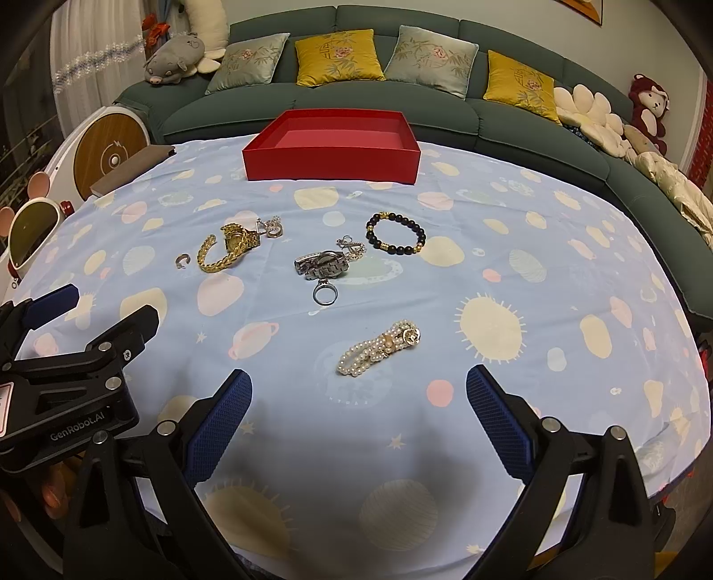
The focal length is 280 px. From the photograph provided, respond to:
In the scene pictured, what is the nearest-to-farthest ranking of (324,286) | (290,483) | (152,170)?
1. (290,483)
2. (324,286)
3. (152,170)

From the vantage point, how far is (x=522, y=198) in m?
0.352

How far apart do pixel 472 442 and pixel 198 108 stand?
1419 millimetres

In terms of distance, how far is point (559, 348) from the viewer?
189 millimetres

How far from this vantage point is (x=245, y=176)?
1.181 ft

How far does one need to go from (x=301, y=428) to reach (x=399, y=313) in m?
0.112

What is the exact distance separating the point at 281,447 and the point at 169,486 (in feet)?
0.375

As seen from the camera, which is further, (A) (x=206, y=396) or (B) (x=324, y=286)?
(B) (x=324, y=286)

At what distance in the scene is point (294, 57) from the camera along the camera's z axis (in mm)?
1030

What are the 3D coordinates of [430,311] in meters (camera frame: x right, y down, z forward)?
(0.059, 0.018, 0.213)

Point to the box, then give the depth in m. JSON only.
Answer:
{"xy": [332, 154], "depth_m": 0.317}

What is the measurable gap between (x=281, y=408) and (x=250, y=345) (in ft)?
0.177

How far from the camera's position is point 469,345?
0.193 meters

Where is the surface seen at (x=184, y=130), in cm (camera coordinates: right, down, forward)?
(-77.4, -71.3, 89.3)

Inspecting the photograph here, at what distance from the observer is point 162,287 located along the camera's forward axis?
8.68 inches

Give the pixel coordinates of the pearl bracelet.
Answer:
(379, 345)

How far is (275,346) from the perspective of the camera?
0.190 meters

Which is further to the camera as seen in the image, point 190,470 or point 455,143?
point 455,143

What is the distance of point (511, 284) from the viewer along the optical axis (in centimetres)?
23.5
